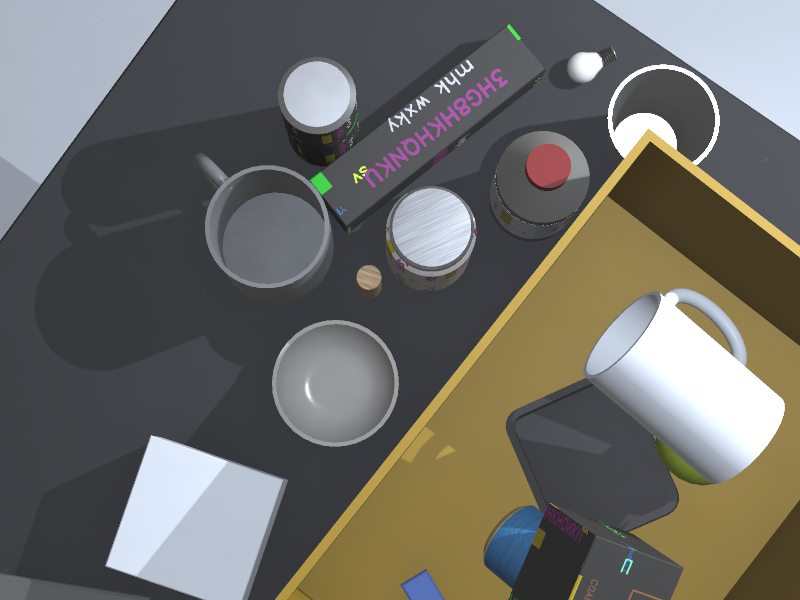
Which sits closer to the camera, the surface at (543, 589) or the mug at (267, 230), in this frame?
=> The surface at (543, 589), it seems.
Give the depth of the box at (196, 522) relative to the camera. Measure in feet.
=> Depth: 4.1 feet.
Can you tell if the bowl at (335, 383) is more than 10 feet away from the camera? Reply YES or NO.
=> NO
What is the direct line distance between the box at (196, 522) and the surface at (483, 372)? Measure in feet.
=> Just about 0.8 feet.
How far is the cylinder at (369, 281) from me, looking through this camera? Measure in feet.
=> 4.1 feet.
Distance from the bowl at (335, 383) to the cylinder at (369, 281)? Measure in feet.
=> Best guess: 0.3 feet.
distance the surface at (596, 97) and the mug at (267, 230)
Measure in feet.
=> roughly 0.9 feet
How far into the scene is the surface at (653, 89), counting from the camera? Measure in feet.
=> 4.2 feet or so.
